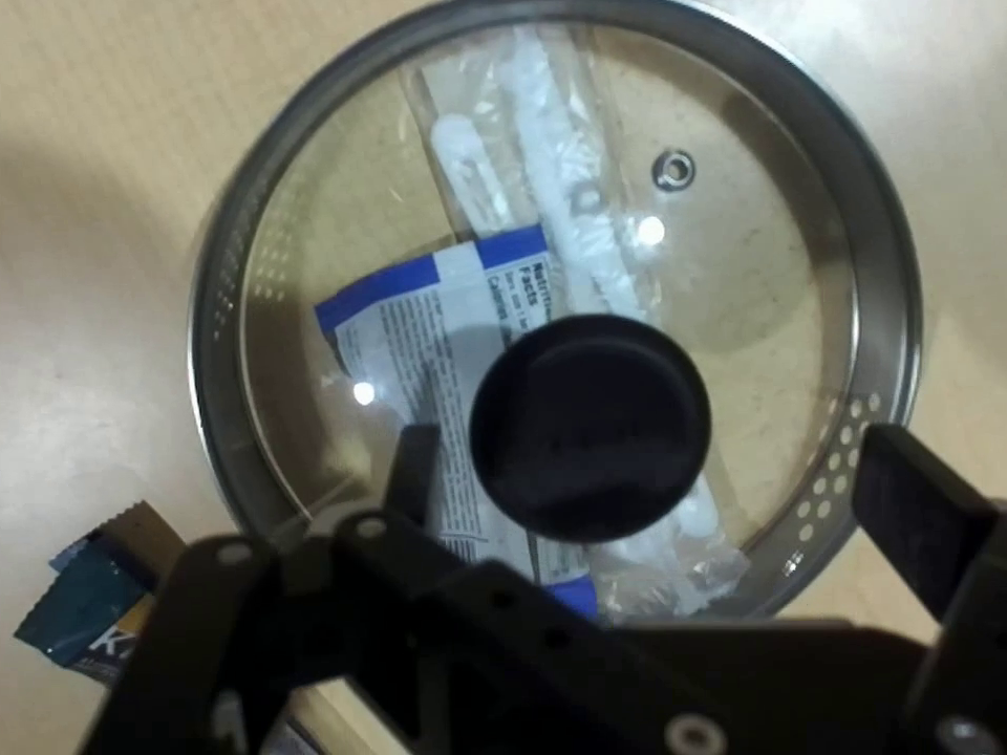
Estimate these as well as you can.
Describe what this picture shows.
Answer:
A gripper is over a round glass lid with a metal rim and a black knob, with a white and blue packet and a clear plastic packet seen through the glass, and another wrapper lying nearby on a pale surface.
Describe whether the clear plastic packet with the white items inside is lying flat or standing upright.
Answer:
The clear plastic packet is lying flat.
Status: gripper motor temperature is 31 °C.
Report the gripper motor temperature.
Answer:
The gripper motor temperature is 31 °C.
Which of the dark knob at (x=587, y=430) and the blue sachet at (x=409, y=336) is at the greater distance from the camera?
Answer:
The blue sachet.
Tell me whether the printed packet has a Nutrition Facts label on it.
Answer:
Yes, a Nutrition Facts label is printed on the packet.
